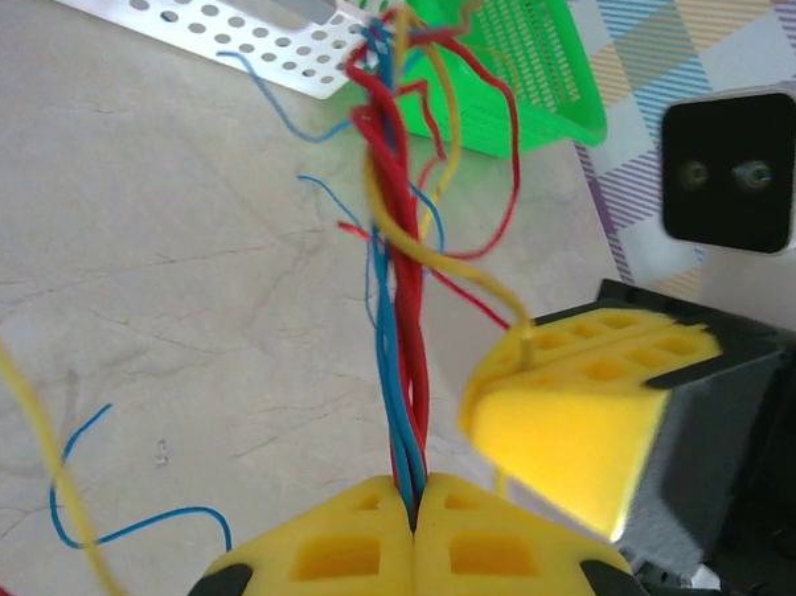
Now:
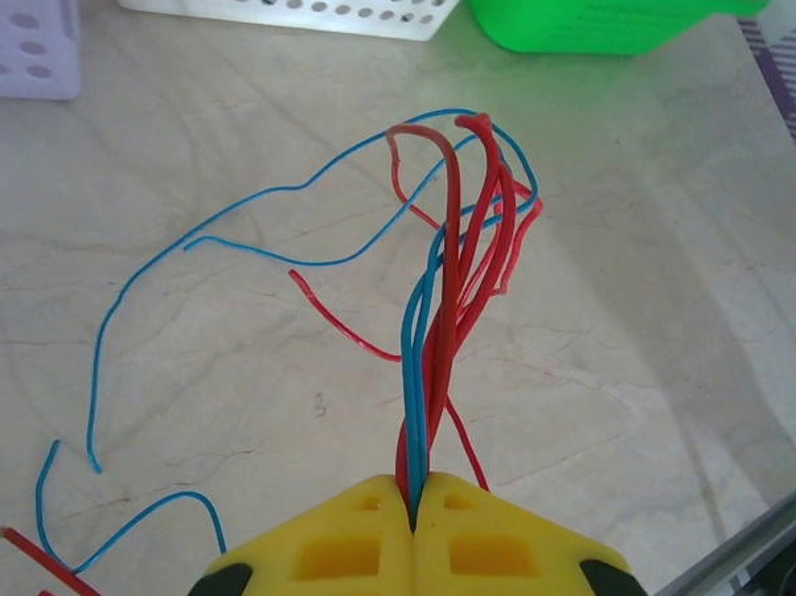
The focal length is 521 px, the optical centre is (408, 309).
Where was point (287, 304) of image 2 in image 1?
[139, 335]
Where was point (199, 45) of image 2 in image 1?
[77, 39]
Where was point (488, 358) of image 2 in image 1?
[350, 417]
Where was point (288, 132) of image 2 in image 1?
[168, 153]
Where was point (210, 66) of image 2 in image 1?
[88, 65]
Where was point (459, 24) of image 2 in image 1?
[354, 93]
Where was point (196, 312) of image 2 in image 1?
[20, 330]
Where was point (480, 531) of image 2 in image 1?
on the gripper
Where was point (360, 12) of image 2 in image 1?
[264, 55]
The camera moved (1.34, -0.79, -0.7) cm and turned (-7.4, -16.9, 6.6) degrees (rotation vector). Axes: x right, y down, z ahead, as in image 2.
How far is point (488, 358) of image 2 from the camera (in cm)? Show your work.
In image 1: (350, 417)
Lens distortion: small
Corrected for the turn = (350, 417) rotated by (7.4, 16.9, -6.6) degrees = (514, 346)
Disparity in x = 514 - 488 = 26 px
Pixels from centre = 514 - 408 = 106 px
Depth = (focal length × move right - pixels from centre × move ahead) / disparity = (521 × 1.34 - 106 × (-0.7)) / 26 = (698.14 - (-74.2)) / 26 = 772.34 / 26 = 29.7 cm
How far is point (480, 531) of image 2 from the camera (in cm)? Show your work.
In image 1: it moves with the camera, so can't triangulate
Estimated depth ≈ 7.1 cm
